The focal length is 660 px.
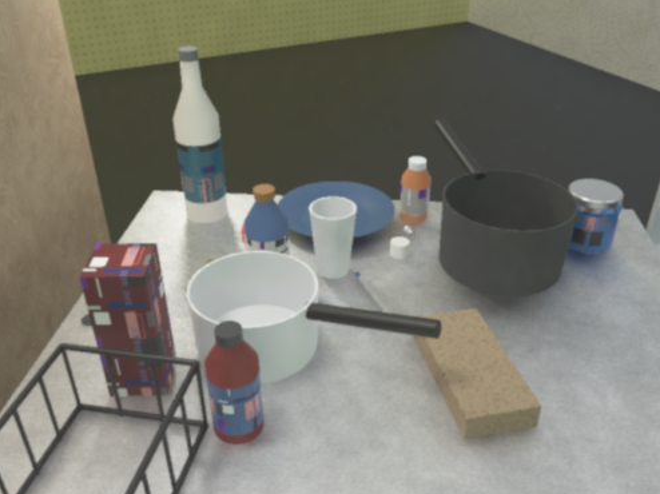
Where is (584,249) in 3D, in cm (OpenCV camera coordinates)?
(41.5, 0.3, 107.9)

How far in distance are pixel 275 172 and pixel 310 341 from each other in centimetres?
193.4

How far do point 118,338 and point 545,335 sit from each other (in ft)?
1.859

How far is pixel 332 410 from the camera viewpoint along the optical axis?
2.612 feet

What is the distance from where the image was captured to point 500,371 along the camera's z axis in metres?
0.803

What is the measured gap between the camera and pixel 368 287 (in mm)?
999

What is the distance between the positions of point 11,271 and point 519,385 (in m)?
0.766

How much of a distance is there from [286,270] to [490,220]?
41.0 cm

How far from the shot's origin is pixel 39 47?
106.7 cm

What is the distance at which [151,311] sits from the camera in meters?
0.747

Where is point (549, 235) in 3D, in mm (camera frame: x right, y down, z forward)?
(312, -16, 940)

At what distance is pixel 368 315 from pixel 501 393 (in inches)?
7.10

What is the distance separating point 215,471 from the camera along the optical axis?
719mm

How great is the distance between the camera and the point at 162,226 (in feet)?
3.848

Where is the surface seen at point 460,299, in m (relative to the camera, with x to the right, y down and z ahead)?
(0.194, 0.079, 0.985)

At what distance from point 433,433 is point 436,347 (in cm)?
11.7

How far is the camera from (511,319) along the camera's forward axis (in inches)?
37.17

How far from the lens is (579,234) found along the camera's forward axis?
1.071m
